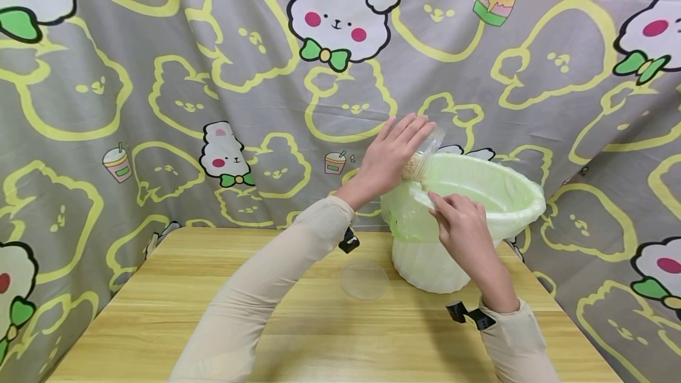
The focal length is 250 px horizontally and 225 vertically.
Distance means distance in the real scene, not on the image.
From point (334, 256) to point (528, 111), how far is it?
613mm

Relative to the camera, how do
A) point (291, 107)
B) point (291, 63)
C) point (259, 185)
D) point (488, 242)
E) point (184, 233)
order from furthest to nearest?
point (184, 233)
point (259, 185)
point (291, 107)
point (291, 63)
point (488, 242)

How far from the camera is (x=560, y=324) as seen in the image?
53.2 cm

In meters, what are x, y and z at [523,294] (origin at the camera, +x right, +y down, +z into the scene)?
(0.437, 0.269, 0.589)

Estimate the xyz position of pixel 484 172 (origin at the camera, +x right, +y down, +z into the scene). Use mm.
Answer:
(331, -50, 567)

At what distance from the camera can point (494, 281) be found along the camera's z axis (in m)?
0.325

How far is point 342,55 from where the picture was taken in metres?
0.503

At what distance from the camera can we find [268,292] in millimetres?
305

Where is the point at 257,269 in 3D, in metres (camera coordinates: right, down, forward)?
(-0.101, 0.104, 0.299)

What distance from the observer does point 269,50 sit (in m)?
0.482

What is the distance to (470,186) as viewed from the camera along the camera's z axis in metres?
0.602

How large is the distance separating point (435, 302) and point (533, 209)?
30.5 centimetres

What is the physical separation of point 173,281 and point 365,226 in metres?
0.509

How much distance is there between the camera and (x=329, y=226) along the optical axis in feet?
1.090

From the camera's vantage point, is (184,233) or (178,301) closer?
(178,301)

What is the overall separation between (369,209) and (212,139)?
45.3 centimetres

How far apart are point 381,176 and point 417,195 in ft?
0.318

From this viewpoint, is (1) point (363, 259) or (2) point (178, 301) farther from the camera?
(1) point (363, 259)

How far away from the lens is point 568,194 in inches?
22.65

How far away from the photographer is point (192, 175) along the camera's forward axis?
637 millimetres

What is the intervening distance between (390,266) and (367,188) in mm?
358

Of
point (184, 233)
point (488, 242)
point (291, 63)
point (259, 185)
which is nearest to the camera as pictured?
point (488, 242)

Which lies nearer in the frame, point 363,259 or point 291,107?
point 291,107
